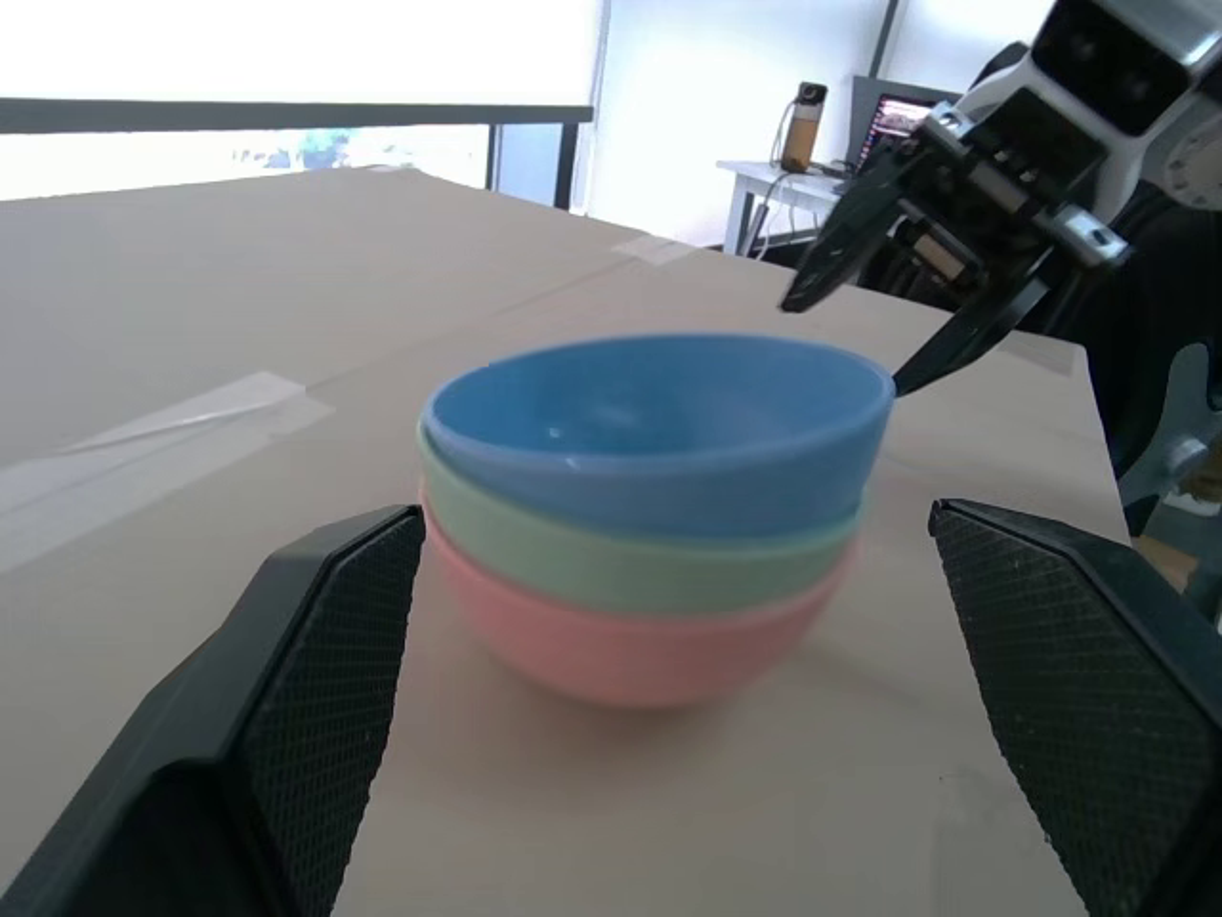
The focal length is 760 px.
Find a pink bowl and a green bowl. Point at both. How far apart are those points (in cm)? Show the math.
Pink bowl: pixel (608, 660), depth ≈ 20.3 cm
Green bowl: pixel (587, 568), depth ≈ 18.9 cm
Difference in the image plane ≈ 2.7 cm
Depth difference = 20.3 - 18.9 = 1.4 cm
Distance = √(difference in the image plane² + depth difference²) = √(2.7² + 1.4²) = 3.0 cm
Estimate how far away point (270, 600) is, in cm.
7.0
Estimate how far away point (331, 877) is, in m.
0.07
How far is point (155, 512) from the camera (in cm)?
30.3
